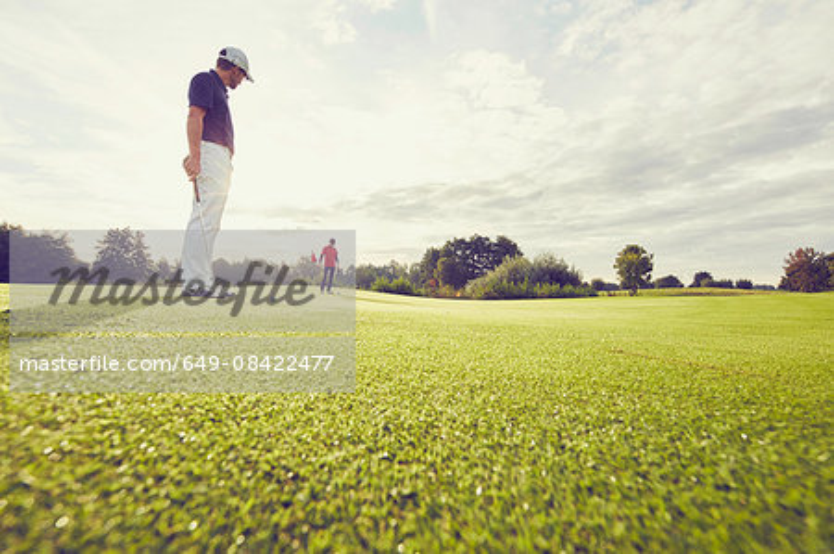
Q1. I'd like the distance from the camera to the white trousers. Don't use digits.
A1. three hundred four centimetres

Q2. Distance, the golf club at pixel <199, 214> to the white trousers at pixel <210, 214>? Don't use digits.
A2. seven centimetres

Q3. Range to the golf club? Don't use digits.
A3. two hundred ninety-nine centimetres

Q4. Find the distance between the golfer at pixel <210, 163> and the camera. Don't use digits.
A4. three hundred centimetres

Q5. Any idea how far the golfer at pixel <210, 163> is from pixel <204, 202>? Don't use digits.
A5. twenty-nine centimetres

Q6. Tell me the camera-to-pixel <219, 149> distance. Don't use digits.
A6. three hundred four centimetres

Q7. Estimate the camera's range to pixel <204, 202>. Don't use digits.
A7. two hundred ninety-nine centimetres

